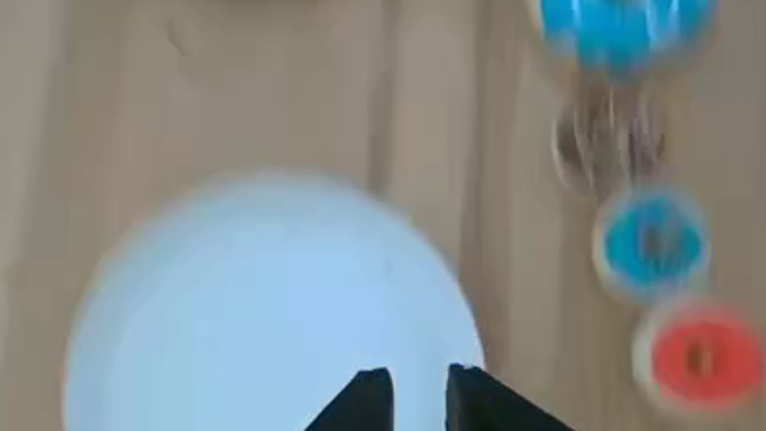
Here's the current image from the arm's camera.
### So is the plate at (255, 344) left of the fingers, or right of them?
Looks like left.

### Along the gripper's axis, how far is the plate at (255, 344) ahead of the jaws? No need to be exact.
Around 168 mm forward.

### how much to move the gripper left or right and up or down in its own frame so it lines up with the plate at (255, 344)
You'd move 57 mm left and 77 mm down.

